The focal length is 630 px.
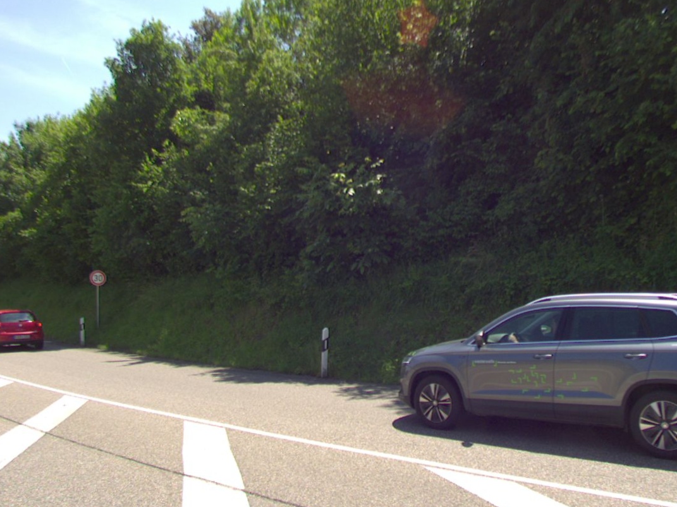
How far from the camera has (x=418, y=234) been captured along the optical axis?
49.3 feet

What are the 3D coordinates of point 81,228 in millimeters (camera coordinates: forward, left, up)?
(31504, 12590, 1157)

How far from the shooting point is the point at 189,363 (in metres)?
18.3

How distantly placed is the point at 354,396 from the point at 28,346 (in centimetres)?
1507

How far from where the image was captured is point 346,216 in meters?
16.7

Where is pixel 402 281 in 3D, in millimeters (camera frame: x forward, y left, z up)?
(14681, -1503, -645)

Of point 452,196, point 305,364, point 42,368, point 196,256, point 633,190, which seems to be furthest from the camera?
point 196,256

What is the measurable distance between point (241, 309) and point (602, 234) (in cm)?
1128

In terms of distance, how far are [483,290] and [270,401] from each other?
5039mm

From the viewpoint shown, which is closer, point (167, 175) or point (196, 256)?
point (196, 256)

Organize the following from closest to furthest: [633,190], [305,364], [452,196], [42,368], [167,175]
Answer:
1. [633,190]
2. [305,364]
3. [452,196]
4. [42,368]
5. [167,175]

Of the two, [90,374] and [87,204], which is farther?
[87,204]

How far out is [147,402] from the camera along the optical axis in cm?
1100

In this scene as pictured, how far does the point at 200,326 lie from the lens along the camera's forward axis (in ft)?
66.7

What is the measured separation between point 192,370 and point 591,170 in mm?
10894

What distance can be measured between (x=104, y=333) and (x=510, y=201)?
18.4 meters

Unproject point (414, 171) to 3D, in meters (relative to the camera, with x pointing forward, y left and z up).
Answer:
(16.46, -1.97, 2.05)

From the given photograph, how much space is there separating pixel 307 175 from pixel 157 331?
32.1ft

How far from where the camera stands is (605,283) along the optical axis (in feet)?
37.4

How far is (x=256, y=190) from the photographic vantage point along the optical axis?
19655 millimetres

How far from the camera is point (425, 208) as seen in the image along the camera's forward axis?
16.2 metres

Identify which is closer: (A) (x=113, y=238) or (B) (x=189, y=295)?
(B) (x=189, y=295)

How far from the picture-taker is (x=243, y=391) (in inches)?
487
